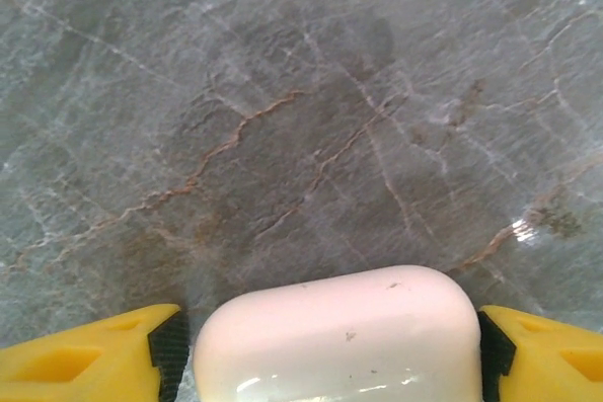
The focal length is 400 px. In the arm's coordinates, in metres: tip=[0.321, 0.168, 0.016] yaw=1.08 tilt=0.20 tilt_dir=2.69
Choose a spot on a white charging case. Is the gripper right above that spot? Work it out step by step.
White charging case: at (334, 356)
Spot straight below the gripper: (329, 323)
Gap right in the image ≈ 0.001 m
Gap up in the image ≈ 0.003 m
Image right, in the arm's axes = (cos(yaw), sin(yaw)) = (cos(1.08), sin(1.08)) = (0.471, 0.882)
Image up, in the arm's axes = (-sin(yaw), cos(yaw)) = (-0.882, 0.471)
Move = gap right × image right + gap up × image up = 0.001 × (0.471, 0.882) + 0.003 × (-0.882, 0.471) = (-0.002, 0.002) m
Goal = tip + move = (0.321, 0.168) + (-0.002, 0.002) = (0.319, 0.170) m
Length of the move = √((-0.002)² + 0.002²) = 0.003 m
Lined up (within 0.02 m)? 0.003 < 0.02, so yes
